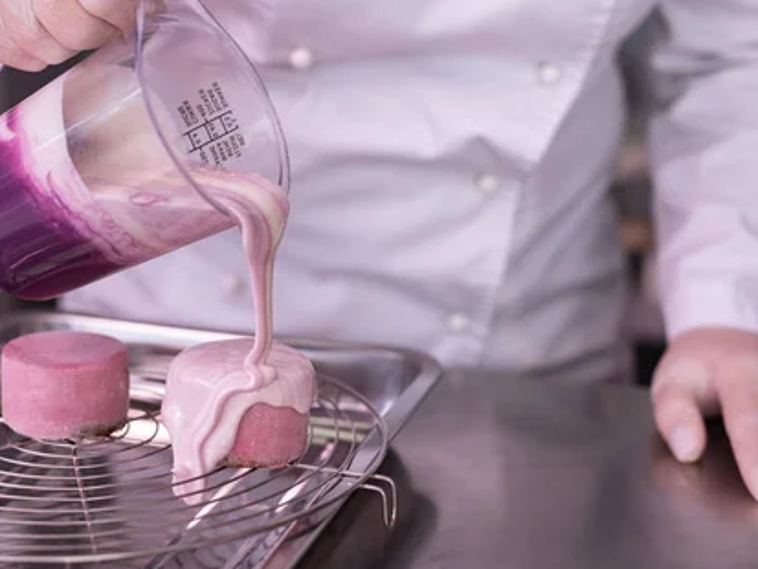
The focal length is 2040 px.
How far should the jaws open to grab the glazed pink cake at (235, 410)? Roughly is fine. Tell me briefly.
It measures about 8cm.
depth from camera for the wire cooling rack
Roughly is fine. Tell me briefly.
102cm or so.
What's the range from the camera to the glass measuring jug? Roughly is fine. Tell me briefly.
Somewhere near 93cm.
